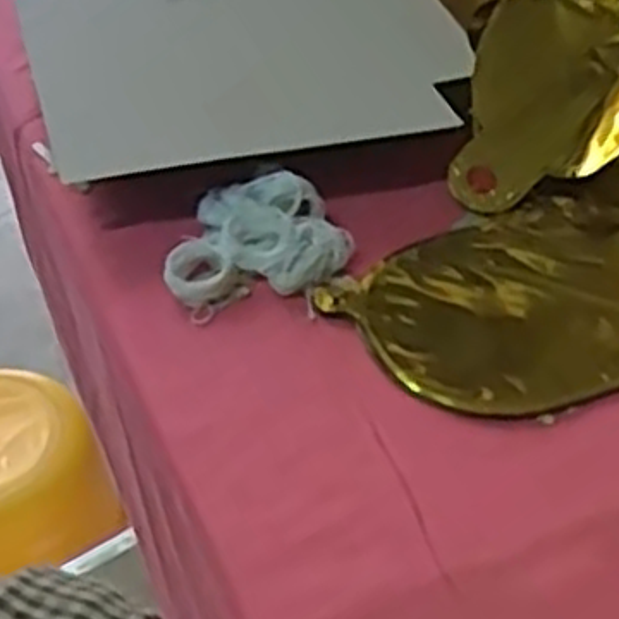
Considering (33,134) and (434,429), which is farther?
(33,134)

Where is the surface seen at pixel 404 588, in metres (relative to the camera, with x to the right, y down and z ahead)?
(0.032, 0.095, 0.386)

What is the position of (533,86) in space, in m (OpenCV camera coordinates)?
(0.115, -0.114, 0.571)

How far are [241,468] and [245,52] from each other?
1.083 ft

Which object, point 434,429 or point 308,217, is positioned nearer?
point 434,429

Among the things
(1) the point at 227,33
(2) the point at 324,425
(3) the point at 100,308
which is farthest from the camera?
(1) the point at 227,33

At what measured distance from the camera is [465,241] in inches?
20.65

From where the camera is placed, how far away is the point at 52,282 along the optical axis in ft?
1.905

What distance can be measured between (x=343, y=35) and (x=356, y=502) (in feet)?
1.184

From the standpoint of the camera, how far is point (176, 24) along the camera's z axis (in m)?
0.636

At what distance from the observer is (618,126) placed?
546 millimetres

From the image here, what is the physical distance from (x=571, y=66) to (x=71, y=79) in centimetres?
27.9

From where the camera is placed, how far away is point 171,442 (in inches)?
17.00

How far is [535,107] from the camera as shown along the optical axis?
56.7 cm

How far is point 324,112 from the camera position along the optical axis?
71.1 cm

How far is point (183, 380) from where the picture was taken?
0.452 m

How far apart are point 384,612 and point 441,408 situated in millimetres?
95

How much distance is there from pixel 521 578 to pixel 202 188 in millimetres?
223

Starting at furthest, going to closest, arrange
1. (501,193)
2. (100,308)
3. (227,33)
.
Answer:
(227,33)
(501,193)
(100,308)

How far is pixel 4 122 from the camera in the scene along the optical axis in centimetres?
57.0

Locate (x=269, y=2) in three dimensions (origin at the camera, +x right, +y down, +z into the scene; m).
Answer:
(-0.024, -0.181, 0.647)

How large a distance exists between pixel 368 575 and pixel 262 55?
377mm

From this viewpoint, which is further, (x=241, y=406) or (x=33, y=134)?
(x=33, y=134)
